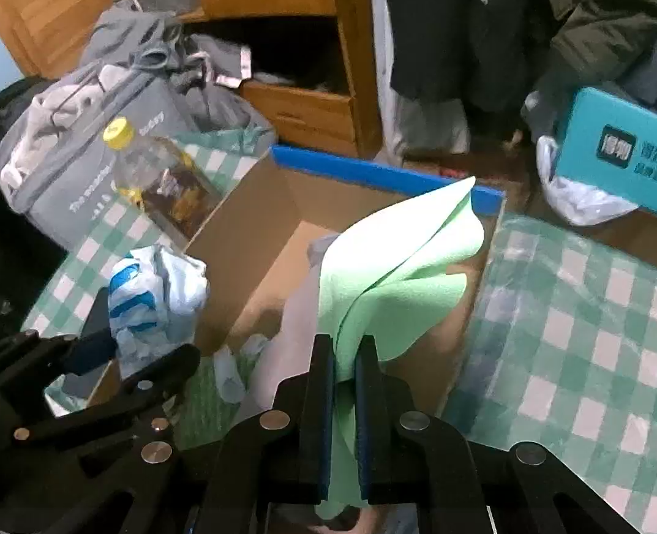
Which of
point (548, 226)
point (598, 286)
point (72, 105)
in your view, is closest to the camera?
point (598, 286)

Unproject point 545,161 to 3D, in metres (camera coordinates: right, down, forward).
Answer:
(0.309, -0.149, 0.461)

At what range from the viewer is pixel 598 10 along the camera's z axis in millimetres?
301

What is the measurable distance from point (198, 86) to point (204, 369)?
86.0cm

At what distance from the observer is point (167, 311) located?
0.177 meters

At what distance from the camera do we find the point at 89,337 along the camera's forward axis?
170 mm

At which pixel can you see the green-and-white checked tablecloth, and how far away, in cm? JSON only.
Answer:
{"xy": [632, 358], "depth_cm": 27.1}

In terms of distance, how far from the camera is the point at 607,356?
0.280m

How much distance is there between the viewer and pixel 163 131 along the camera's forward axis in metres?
0.593

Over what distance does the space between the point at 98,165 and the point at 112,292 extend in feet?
1.545

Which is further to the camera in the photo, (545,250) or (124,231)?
(124,231)

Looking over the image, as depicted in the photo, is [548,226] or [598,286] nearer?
[598,286]

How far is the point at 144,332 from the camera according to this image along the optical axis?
0.171m

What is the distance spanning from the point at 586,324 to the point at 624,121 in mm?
280

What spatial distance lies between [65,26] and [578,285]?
4.330 ft

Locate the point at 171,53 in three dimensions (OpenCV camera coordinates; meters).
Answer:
(-0.391, -0.519, 0.765)

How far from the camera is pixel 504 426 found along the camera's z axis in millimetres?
268

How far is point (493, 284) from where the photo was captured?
336 millimetres
